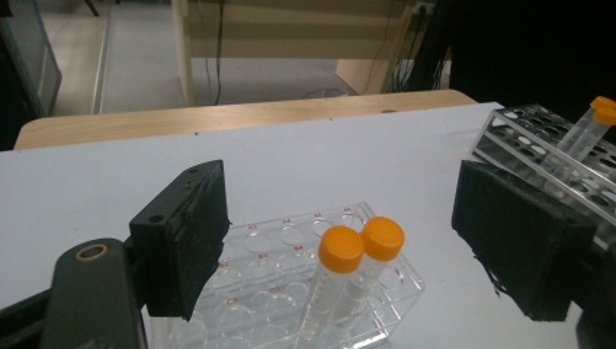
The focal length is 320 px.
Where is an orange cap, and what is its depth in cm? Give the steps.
Position in the image: (381, 234)
Opposite edges: (372, 258), (391, 220)
Apparent size = √((391 - 372)² + (258 - 220)²) = 42 px
True size ≈ 2.2 cm
Distance from the camera = focal length · true size / apparent size = 320 · 2.2 / 42 = 16.8 cm
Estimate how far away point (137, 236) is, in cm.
6.5
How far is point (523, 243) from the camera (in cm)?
7.6
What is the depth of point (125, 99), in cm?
172.0
